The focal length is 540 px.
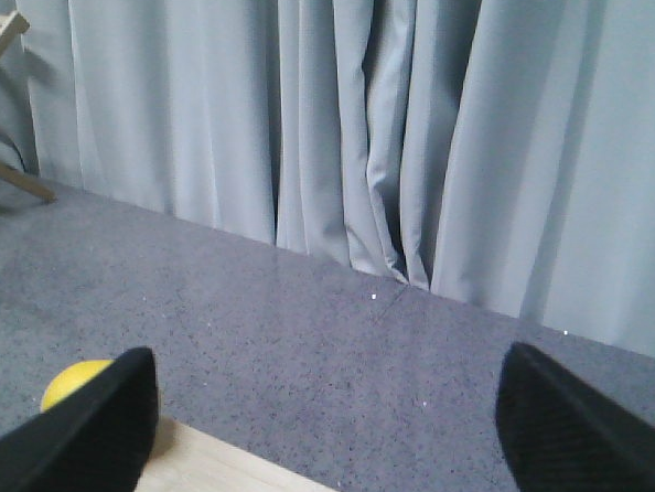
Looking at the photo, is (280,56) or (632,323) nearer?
(632,323)

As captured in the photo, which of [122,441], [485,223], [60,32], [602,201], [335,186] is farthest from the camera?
[60,32]

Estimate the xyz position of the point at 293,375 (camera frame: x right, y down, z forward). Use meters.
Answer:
(-0.032, 0.123, 0.518)

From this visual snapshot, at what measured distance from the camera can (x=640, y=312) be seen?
556 millimetres

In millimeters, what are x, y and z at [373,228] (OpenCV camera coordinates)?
(56, -21, 664)

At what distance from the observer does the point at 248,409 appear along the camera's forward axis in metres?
0.47

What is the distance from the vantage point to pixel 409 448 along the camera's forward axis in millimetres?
443

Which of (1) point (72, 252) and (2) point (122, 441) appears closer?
(2) point (122, 441)

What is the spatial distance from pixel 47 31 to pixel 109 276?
0.41m

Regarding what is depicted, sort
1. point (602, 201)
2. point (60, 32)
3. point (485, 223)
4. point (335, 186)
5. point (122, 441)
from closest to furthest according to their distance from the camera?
1. point (122, 441)
2. point (602, 201)
3. point (485, 223)
4. point (335, 186)
5. point (60, 32)

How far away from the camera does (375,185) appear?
2.026 ft

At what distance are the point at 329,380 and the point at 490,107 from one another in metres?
0.32

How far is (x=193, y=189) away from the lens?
0.82m

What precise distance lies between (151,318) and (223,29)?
359 millimetres

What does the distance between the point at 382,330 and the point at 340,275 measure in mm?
127

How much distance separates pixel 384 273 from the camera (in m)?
0.69

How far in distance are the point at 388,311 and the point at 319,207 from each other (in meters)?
0.17

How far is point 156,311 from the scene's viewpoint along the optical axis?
607 millimetres

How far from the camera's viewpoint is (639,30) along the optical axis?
0.49 m

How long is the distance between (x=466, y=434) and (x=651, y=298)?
24.8 centimetres

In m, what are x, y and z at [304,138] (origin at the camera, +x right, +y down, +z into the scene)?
(-0.027, -0.131, 0.653)

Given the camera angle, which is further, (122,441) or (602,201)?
(602,201)

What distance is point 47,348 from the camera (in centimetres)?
54.4
